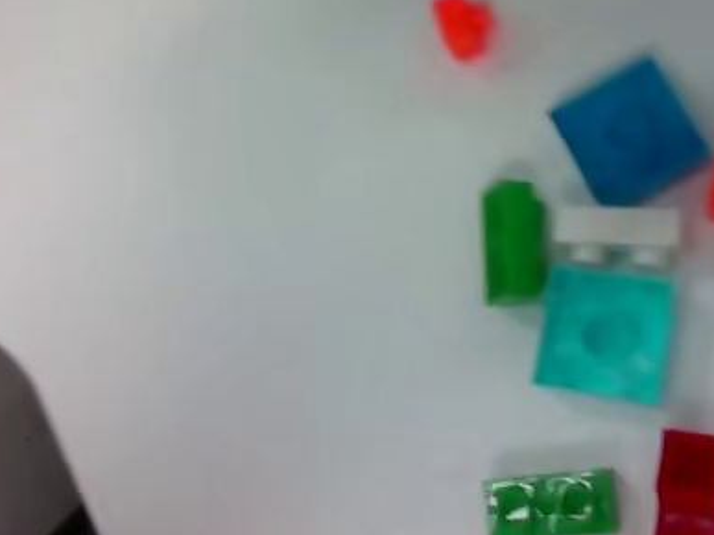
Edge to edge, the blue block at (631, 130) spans 3 centimeters.
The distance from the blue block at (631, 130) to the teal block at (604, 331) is 5 centimeters.
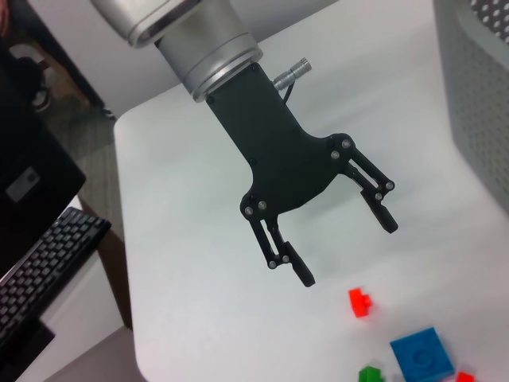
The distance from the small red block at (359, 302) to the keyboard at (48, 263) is 63 centimeters.
